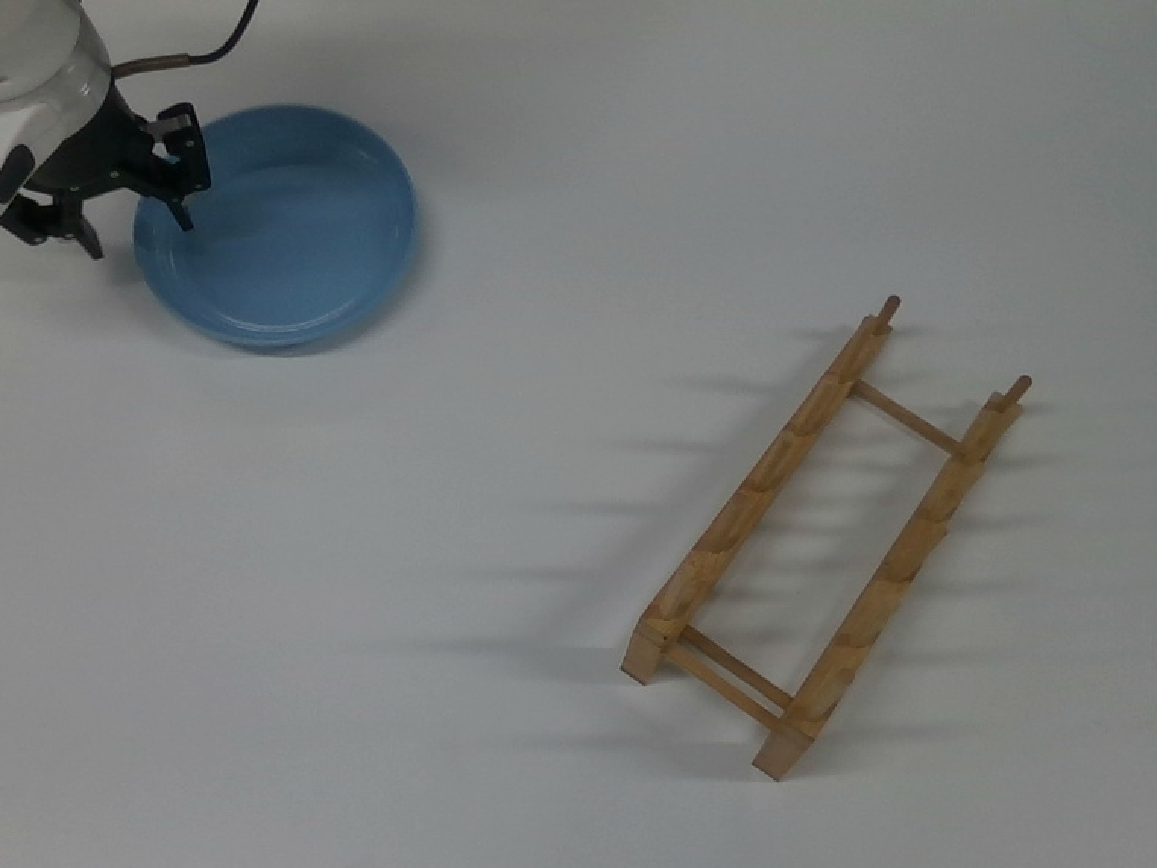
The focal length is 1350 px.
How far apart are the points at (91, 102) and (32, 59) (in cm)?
5.5
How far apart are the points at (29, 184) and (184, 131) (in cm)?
9.8
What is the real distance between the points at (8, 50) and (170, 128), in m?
0.167
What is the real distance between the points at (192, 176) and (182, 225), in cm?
5.8
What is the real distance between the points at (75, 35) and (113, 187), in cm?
15.7
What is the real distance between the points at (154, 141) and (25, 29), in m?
0.167
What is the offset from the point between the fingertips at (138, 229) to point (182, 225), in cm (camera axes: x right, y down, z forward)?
3.2, -0.2, -0.8
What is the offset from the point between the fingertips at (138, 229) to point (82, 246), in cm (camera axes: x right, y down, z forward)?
-3.2, 1.4, -1.8
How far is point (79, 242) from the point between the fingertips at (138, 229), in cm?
4.2
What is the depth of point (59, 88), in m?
0.703
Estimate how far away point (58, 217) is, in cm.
87.0
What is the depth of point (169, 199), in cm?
87.8
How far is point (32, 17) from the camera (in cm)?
65.8
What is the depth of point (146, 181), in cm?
84.3
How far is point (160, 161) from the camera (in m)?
0.872
